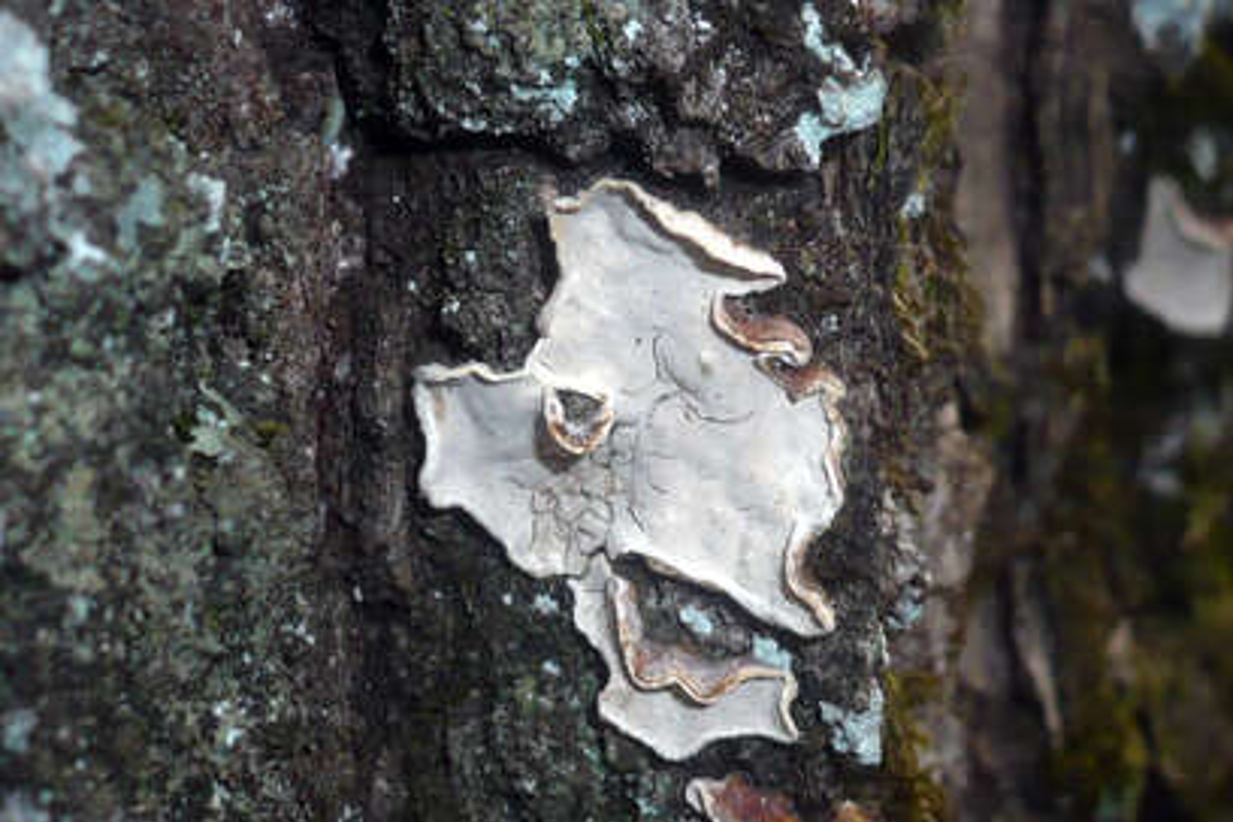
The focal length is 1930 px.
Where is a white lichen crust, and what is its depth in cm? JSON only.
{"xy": [651, 451], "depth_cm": 21.4}
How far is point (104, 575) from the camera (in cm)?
20.2
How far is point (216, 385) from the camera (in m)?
0.210
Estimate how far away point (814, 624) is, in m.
0.217
